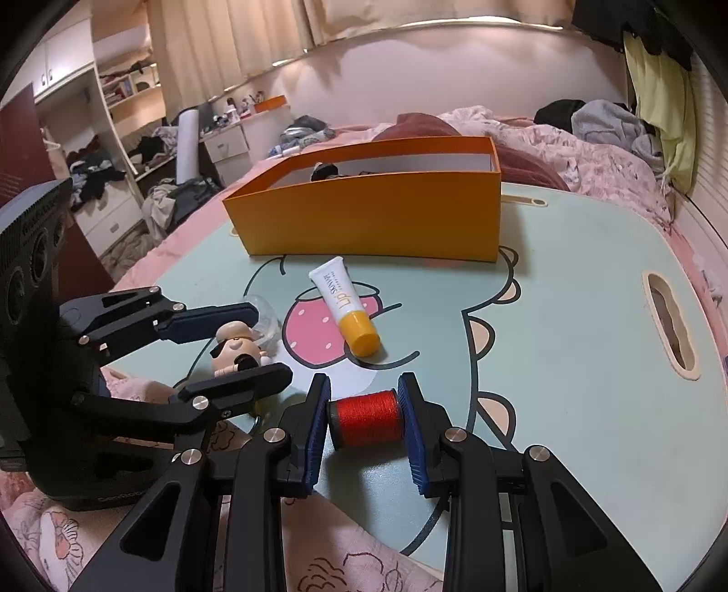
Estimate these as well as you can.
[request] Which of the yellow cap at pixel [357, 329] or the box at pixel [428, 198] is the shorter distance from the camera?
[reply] yellow cap
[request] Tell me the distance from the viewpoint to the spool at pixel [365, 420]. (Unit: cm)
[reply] 10
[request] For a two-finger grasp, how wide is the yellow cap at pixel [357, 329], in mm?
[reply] 16
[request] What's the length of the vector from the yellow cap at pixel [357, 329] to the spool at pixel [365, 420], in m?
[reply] 0.05
